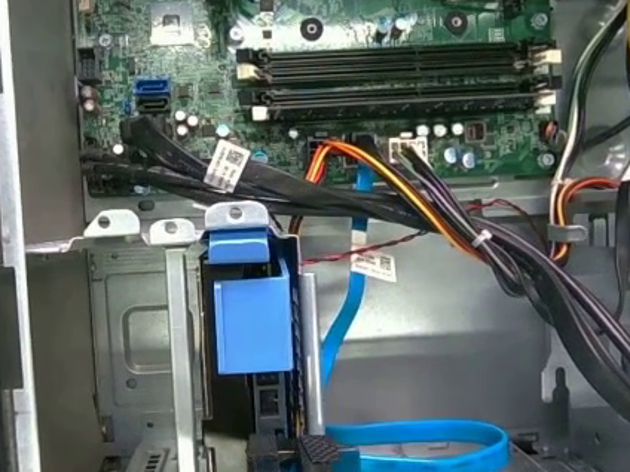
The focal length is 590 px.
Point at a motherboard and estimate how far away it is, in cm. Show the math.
Location: (265, 12)
Opposite edges: (76, 25), (550, 25)
Span in pixels = 550 − 76 = 474 px
Actual span ≈ 24.6 cm
Distance = focal length × actual span ÷ span in pixels = 590 × 24.6 ÷ 474 = 30.6 cm
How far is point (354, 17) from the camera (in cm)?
30.3
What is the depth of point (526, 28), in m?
0.306
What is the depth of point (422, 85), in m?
0.300
